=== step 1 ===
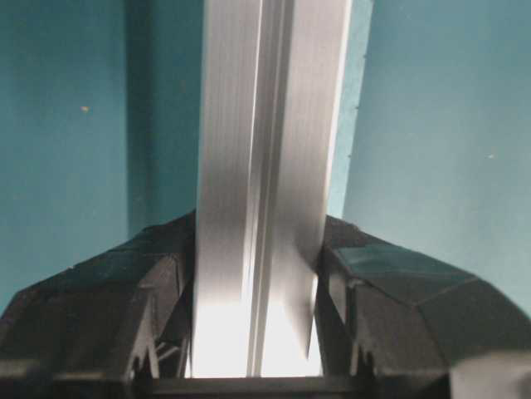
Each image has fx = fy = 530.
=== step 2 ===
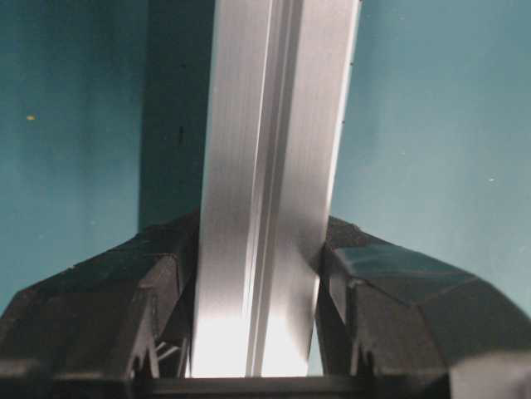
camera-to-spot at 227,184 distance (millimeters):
119
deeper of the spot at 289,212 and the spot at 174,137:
spot at 174,137
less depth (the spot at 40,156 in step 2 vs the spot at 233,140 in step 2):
spot at 233,140 in step 2
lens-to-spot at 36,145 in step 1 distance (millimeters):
207
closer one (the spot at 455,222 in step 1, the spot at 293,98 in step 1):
spot at 293,98 in step 1
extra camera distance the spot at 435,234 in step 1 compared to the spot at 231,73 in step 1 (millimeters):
113
